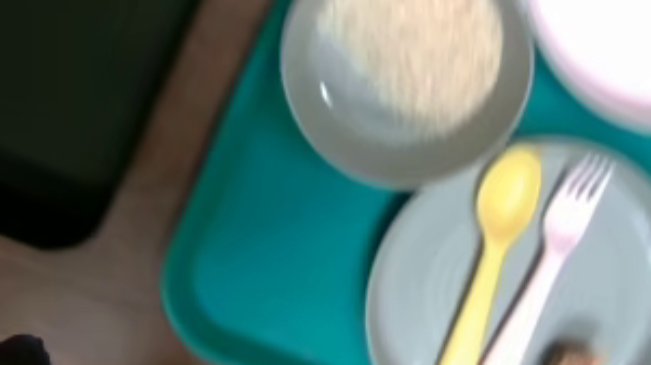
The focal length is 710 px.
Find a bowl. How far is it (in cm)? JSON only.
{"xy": [383, 154], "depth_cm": 36.5}
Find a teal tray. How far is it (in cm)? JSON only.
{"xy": [284, 223], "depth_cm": 38.4}
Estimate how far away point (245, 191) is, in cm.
37.9
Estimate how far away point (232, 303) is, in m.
0.387
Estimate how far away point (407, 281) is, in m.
0.392
